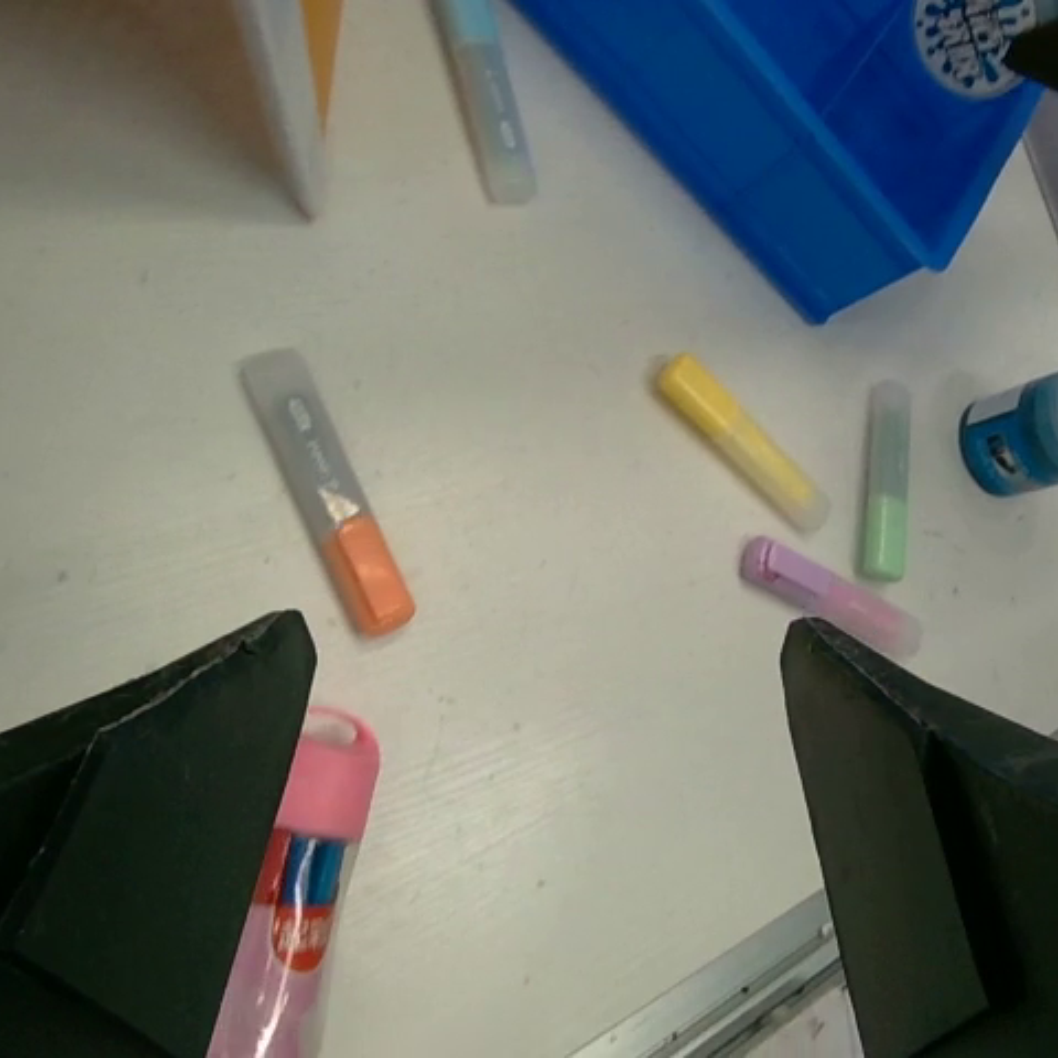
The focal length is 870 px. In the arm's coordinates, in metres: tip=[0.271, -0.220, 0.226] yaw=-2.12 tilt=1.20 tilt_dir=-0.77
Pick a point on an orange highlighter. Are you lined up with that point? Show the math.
Orange highlighter: pixel (333, 505)
Going straight down, the gripper lands at: (294, 703)
Gap right in the image ≈ 0.005 m
Gap up in the image ≈ 0.074 m
Image right, in the arm's axes = (cos(yaw), sin(yaw)) = (cos(-2.12), sin(-2.12)) = (-0.522, -0.853)
Image up, in the arm's axes = (-sin(yaw), cos(yaw)) = (0.853, -0.522)
Move = gap right · image right + gap up · image up = 0.005 · (-0.522, -0.853) + 0.074 · (0.853, -0.522) = (0.061, -0.043) m
New position = tip + move = (0.271, -0.220) + (0.061, -0.043) = (0.332, -0.263) m
Length of the move = √(0.061² + (-0.043)²) = 0.075 m
Lined up (within 0.02 m)? 0.075 ≥ 0.02, so no
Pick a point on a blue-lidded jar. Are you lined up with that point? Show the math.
Blue-lidded jar: pixel (1054, 430)
Going straight down, the gripper lands at: (294, 703)
Gap right in the image ≈ 0.383 m
Gap up in the image ≈ 0.158 m
Image right, in the arm's axes = (cos(yaw), sin(yaw)) = (cos(-2.12), sin(-2.12)) = (-0.522, -0.853)
Image up, in the arm's axes = (-sin(yaw), cos(yaw)) = (0.853, -0.522)
Move = gap right · image right + gap up · image up = 0.383 · (-0.522, -0.853) + 0.158 · (0.853, -0.522) = (-0.065, -0.409) m
New position = tip + move = (0.271, -0.220) + (-0.065, -0.409) = (0.206, -0.629) m
Length of the move = √((-0.065)² + (-0.409)²) = 0.414 m
Lined up (within 0.02 m)? 0.414 ≥ 0.02, so no
